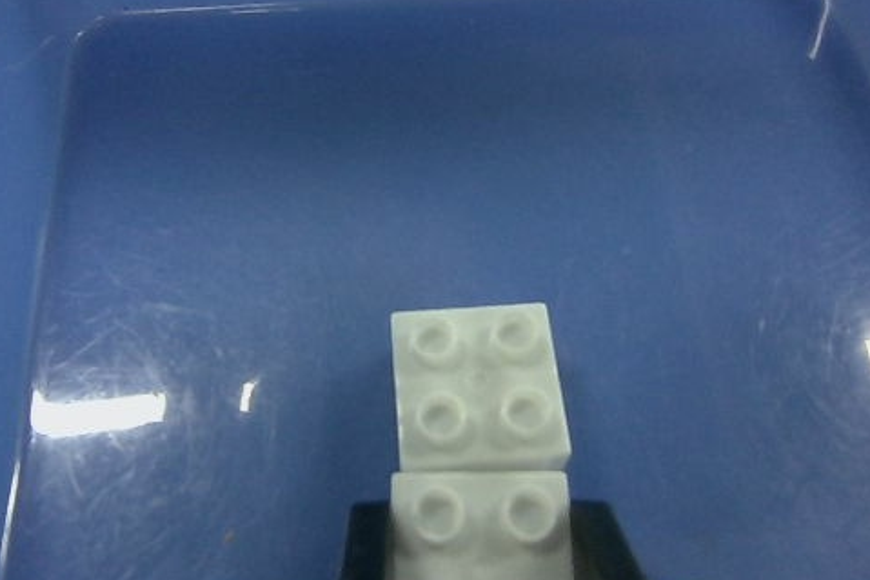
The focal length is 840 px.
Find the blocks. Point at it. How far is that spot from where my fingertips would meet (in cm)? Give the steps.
Where the fingertips would meet: pixel (481, 561), depth ≈ 16.0 cm
Blocks: pixel (482, 384), depth ≈ 16.0 cm
Ahead = object depth − fingertip depth = 16.0 − 16.0 = 0.0 cm
Right of the fingertips ≈ 0.0 cm
Down from the fingertips ≈ -3.3 cm
Straight-line distance = √(ahead² + right² + down²) = √(0.0² + 0.0² + (-3.3)²) = 3.3 cm
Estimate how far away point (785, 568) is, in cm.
16.5
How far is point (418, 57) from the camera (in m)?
0.233
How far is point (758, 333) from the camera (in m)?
0.191
